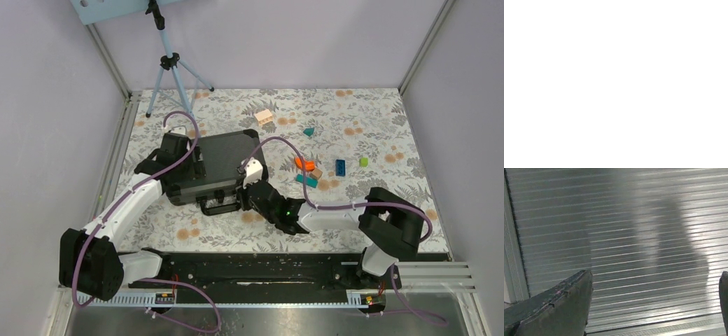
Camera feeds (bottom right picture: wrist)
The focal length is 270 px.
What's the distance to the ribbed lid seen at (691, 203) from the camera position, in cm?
That's 15 cm.

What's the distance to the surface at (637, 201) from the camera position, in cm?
That's 15 cm.

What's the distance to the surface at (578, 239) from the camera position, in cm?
That's 16 cm.

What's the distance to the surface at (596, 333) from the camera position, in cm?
That's 17 cm.

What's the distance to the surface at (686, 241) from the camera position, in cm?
That's 15 cm.

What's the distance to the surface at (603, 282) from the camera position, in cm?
That's 16 cm.

